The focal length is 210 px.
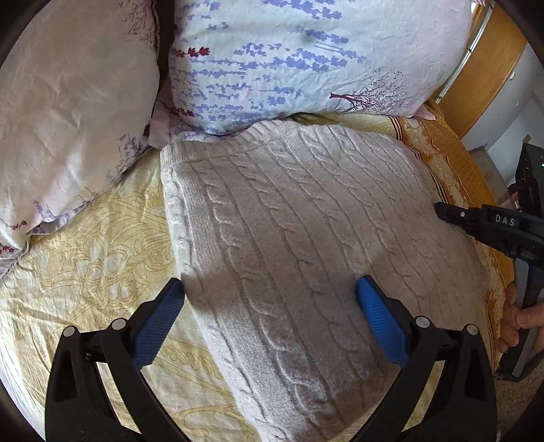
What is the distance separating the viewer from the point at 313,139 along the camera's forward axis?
18.0 centimetres

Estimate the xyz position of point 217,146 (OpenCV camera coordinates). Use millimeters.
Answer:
(-48, -68, 173)

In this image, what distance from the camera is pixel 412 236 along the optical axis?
5.58 inches

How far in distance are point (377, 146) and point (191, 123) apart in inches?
7.72

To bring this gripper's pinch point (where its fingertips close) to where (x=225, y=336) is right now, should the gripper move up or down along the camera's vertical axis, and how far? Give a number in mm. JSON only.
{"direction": "down", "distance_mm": 24}

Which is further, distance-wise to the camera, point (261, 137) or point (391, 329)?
point (261, 137)

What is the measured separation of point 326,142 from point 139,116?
0.561 ft

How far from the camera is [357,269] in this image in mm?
121

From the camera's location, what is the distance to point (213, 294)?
10.4 cm

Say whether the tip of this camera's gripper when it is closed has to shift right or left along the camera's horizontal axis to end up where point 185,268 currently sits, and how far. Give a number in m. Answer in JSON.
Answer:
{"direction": "left", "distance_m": 0.050}

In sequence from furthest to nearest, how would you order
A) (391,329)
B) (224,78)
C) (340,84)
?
(340,84)
(224,78)
(391,329)

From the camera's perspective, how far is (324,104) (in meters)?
0.196

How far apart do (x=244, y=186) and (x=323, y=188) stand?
59mm

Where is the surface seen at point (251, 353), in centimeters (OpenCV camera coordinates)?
(-0.9, 6.4, 8.8)

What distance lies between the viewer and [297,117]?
8.96 inches

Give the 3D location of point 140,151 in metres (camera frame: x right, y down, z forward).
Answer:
(-0.130, -0.071, 0.171)

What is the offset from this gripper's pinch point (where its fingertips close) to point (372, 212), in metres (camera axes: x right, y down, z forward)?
(0.077, -0.042, 0.015)

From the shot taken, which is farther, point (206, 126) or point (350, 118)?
point (350, 118)

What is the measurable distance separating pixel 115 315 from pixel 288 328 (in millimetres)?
143

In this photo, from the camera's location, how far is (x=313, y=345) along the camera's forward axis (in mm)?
91

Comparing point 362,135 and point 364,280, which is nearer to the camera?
point 364,280

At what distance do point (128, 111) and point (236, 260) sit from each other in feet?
0.479

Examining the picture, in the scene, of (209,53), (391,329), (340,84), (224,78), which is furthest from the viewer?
(340,84)

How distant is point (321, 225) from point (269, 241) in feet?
0.122

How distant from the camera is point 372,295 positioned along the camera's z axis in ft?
0.310

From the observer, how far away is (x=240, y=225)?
0.126 meters

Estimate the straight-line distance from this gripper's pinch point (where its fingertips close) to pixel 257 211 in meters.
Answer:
0.043
